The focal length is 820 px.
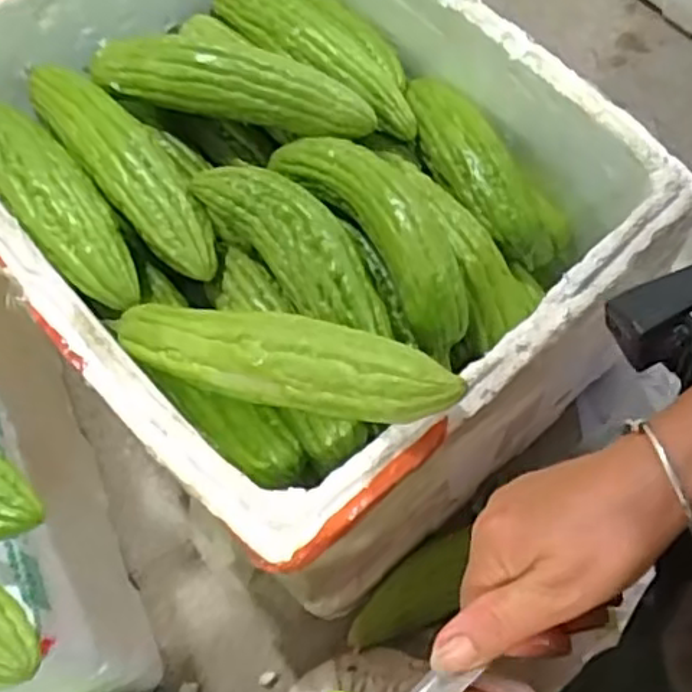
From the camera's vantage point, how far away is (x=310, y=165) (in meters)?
0.727

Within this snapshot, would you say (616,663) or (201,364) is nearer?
(616,663)

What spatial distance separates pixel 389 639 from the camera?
2.507 feet

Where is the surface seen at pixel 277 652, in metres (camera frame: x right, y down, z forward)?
(-0.064, 0.292, 0.797)

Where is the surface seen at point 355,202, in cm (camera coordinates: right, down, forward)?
(0.9, -12.1, 68.5)

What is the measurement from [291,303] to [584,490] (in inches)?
15.11

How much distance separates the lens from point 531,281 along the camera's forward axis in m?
0.728

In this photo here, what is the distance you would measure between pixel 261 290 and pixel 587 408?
412mm

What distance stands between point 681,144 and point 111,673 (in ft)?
3.121

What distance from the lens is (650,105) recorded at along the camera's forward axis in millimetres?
1155

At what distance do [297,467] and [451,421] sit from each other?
6.54 inches

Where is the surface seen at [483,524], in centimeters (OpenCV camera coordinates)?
(5.8, 7.4, 34.0)

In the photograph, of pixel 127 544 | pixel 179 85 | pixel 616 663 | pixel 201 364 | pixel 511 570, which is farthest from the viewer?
pixel 127 544

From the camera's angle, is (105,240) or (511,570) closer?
(511,570)

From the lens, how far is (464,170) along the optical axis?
2.423ft

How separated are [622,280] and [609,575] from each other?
0.347 meters

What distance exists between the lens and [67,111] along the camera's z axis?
30.57 inches

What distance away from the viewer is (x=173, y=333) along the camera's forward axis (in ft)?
2.041

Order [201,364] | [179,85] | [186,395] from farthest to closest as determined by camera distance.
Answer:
[179,85], [186,395], [201,364]

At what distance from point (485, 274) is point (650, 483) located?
37.6 cm

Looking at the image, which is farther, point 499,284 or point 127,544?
point 127,544

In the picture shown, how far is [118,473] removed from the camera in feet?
2.906

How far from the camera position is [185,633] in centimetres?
80.8
